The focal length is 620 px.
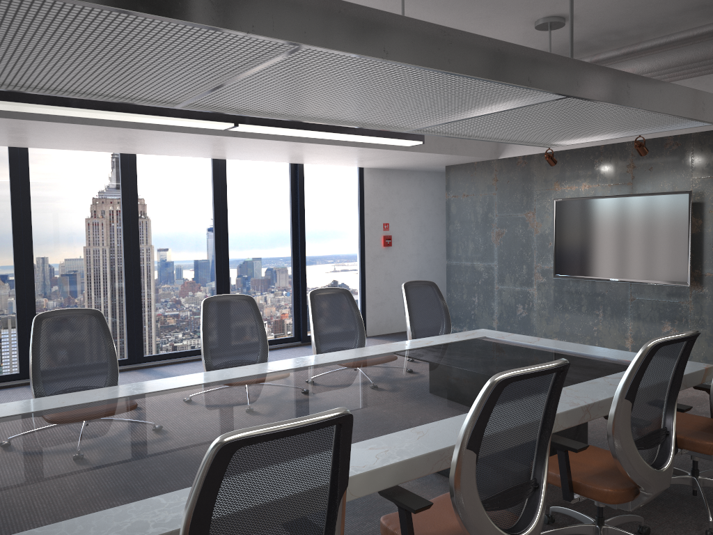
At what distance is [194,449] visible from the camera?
2.48 m

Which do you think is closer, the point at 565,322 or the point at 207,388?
the point at 207,388

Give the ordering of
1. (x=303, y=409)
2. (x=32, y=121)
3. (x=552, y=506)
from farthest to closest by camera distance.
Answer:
(x=32, y=121), (x=552, y=506), (x=303, y=409)

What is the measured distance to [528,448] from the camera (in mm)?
2325

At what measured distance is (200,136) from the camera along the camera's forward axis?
591 cm

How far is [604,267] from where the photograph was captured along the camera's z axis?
22.8 feet

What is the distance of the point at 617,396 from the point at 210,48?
2.18m

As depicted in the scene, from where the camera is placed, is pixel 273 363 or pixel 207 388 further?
pixel 273 363

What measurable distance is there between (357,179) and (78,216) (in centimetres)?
394

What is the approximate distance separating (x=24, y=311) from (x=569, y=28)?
241 inches

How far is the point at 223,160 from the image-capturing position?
8.01 m

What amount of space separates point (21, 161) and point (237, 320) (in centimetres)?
386

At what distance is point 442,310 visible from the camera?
543 centimetres

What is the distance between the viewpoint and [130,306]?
24.2 ft

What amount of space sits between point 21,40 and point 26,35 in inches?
2.4

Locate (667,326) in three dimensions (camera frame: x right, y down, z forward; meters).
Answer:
(3.28, 0.62, 6.52)

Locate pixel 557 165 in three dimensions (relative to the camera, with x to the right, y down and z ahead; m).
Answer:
(2.44, -1.24, 7.52)

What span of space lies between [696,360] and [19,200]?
7295mm

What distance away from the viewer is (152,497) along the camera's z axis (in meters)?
2.04

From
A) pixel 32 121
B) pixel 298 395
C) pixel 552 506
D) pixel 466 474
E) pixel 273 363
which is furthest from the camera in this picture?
pixel 32 121

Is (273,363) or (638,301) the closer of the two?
(273,363)

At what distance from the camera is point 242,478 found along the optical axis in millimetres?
1563

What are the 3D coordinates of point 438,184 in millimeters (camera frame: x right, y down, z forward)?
(1347, -1370, 10164)
